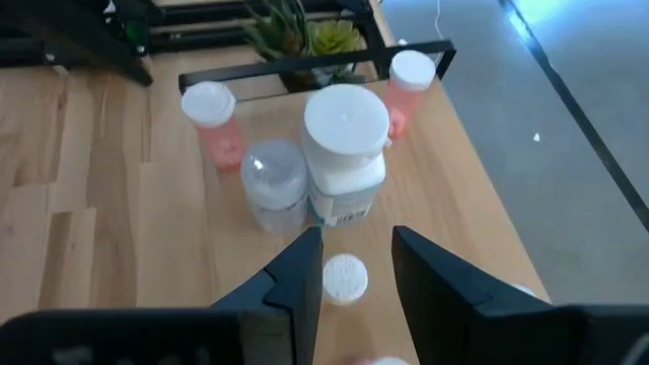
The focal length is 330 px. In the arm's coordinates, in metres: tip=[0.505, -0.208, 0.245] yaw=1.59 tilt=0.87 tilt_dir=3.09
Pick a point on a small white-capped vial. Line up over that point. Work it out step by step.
Small white-capped vial: pixel (344, 279)
Going straight down, the gripper lands at: (351, 260)
Offset right in the image: about -0.003 m
Offset up in the image: about -0.008 m
Image right, in the arm's axes = (cos(yaw), sin(yaw)) = (cos(1.59), sin(1.59)) = (-0.019, 1.000)
Image up, in the arm's axes = (-sin(yaw), cos(yaw)) = (-1.000, -0.019)
Move = offset right * image right + offset up * image up = -0.003 * (-0.019, 1.000) + (-0.008) * (-1.000, -0.019) = (0.008, -0.003) m
Target = tip + move = (0.505, -0.208) + (0.008, -0.003) = (0.513, -0.211) m
Length of the move = sqrt(0.008^2 + (-0.003)^2) = 0.009 m
Lined up already (within 0.02 m)? 0.009 < 0.02, so yes
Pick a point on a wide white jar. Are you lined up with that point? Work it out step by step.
Wide white jar: pixel (345, 152)
Going straight down, the gripper lands at: (351, 260)
Offset right in the image: about -0.003 m
Offset up in the image: about 0.042 m
Image right, in the arm's axes = (cos(yaw), sin(yaw)) = (cos(1.59), sin(1.59)) = (-0.019, 1.000)
Image up, in the arm's axes = (-sin(yaw), cos(yaw)) = (-1.000, -0.019)
Move = offset right * image right + offset up * image up = -0.003 * (-0.019, 1.000) + 0.042 * (-1.000, -0.019) = (-0.042, -0.004) m
Target = tip + move = (0.505, -0.208) + (-0.042, -0.004) = (0.463, -0.212) m
Length of the move = sqrt((-0.042)^2 + (-0.004)^2) = 0.042 m
Lined up (within 0.02 m)? 0.042 >= 0.02, so no
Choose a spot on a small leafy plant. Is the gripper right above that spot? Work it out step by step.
Small leafy plant: pixel (296, 35)
Going straight down, the gripper lands at: (351, 260)
Offset right in the image: about -0.038 m
Offset up in the image: about 0.272 m
Image right, in the arm's axes = (cos(yaw), sin(yaw)) = (cos(1.59), sin(1.59)) = (-0.019, 1.000)
Image up, in the arm's axes = (-sin(yaw), cos(yaw)) = (-1.000, -0.019)
Move = offset right * image right + offset up * image up = -0.038 * (-0.019, 1.000) + 0.272 * (-1.000, -0.019) = (-0.271, -0.043) m
Target = tip + move = (0.505, -0.208) + (-0.271, -0.043) = (0.234, -0.251) m
Length of the move = sqrt((-0.271)^2 + (-0.043)^2) = 0.274 m
Lined up (within 0.02 m)? 0.274 >= 0.02, so no
